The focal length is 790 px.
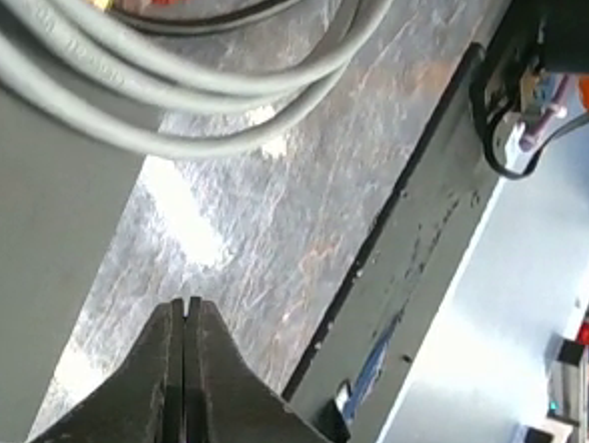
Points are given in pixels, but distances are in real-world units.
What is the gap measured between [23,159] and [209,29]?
8.6 centimetres

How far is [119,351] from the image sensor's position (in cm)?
24.9

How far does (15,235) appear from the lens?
0.167 meters

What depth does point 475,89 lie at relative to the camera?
1.567ft

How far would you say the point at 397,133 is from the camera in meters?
0.403

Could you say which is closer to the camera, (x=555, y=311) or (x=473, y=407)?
(x=473, y=407)

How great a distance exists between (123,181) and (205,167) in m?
0.074

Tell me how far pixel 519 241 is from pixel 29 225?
21.07 inches

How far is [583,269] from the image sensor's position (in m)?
0.914

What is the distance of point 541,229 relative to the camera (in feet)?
2.307

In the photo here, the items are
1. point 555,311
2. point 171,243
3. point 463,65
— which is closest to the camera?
point 171,243

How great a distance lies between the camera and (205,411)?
0.302 feet

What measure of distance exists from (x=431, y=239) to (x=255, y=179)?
20.2cm

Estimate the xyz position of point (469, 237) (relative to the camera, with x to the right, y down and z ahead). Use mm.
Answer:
(113, 10, 531)

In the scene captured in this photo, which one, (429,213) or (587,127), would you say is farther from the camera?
(587,127)

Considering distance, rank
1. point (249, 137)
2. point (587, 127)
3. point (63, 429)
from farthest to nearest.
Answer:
point (587, 127), point (249, 137), point (63, 429)

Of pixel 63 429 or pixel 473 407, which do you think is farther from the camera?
pixel 473 407

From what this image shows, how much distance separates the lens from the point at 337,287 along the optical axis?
0.380 m

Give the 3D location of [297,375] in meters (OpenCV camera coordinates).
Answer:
(0.001, 0.072, 0.369)

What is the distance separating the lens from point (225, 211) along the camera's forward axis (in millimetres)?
284

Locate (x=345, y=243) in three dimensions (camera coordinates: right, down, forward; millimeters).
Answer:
(23, 10, 379)

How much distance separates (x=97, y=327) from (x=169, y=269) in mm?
35

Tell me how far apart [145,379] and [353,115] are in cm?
26.6
